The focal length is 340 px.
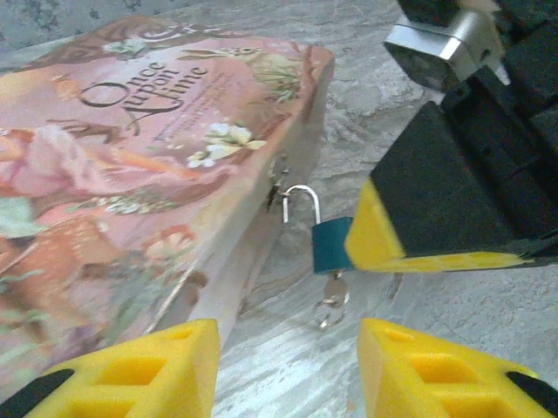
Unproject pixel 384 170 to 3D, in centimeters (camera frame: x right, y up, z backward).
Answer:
(3.9, 1.5, -13.2)

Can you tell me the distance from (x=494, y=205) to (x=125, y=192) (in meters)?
0.136

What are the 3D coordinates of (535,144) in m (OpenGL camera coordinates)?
(0.075, 0.019, -0.100)

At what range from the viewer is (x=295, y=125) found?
7.21 inches

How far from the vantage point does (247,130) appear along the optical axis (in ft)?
0.562

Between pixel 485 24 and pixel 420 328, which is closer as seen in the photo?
pixel 485 24

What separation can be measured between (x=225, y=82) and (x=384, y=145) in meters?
0.160

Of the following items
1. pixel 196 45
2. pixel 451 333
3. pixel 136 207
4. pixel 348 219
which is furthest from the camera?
pixel 196 45

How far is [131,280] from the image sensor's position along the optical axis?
0.115 m

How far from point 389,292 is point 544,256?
102 millimetres

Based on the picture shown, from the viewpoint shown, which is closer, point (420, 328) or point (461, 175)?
point (461, 175)

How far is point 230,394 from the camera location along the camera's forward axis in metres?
0.168

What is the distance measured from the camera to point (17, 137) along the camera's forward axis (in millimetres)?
165

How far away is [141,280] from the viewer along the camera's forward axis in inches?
4.52

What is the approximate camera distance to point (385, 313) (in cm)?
19.8

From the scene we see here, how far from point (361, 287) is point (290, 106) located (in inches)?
4.51

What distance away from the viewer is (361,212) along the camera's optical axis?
14.0cm

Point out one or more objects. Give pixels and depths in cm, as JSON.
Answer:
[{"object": "key", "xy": [333, 292], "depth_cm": 16.8}]
